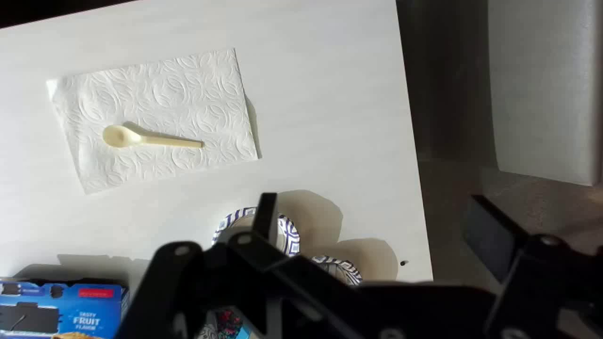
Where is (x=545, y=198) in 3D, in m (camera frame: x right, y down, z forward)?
(1.101, 0.129, 1.576)

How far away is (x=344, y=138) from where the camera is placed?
1.960 feet

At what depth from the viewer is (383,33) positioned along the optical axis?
56.2 cm

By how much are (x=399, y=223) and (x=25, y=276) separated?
65.7 centimetres

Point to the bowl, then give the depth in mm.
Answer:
(289, 237), 599 mm

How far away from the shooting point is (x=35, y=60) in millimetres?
504

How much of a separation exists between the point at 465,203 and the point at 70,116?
1487 millimetres

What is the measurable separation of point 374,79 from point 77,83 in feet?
1.518

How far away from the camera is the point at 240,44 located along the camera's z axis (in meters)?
0.537

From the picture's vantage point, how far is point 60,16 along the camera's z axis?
0.496m

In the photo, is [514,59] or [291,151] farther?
[514,59]

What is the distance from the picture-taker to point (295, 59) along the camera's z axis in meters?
0.554

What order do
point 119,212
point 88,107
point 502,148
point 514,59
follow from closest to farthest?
point 88,107 → point 119,212 → point 514,59 → point 502,148

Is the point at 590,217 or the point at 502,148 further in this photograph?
the point at 590,217

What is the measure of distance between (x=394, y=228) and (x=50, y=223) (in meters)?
0.592

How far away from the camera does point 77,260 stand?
1.925ft

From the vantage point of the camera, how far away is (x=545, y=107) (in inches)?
24.57

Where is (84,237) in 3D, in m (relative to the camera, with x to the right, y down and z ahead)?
(-0.367, 0.111, 0.578)
